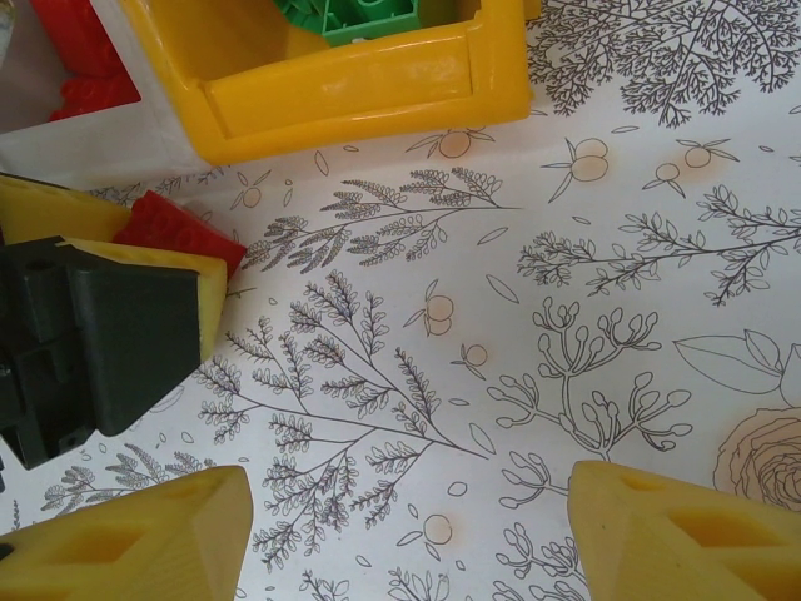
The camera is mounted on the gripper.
Measured along the approach axis, the fingertips are short of the red lego seen at (159,224) by 124 mm.
The yellow container seen at (257,84) lies roughly 132 mm from the fingertips.
To line the gripper up with the red lego seen at (159,224), it should move 100 mm to the left and 16 mm up.
